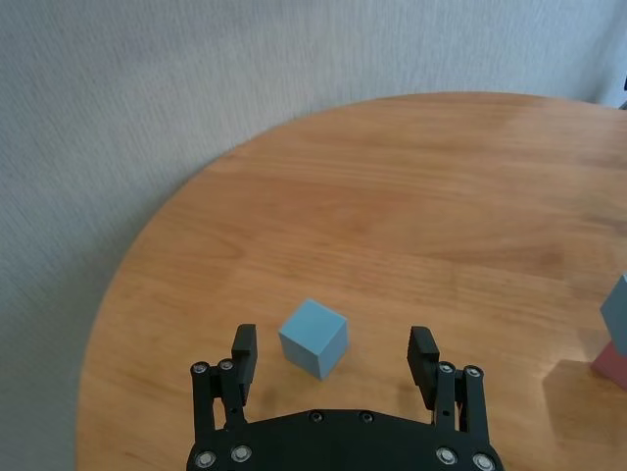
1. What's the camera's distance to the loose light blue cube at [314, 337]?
around 0.223 metres
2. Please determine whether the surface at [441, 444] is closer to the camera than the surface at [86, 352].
yes
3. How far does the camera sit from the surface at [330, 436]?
around 0.106 metres
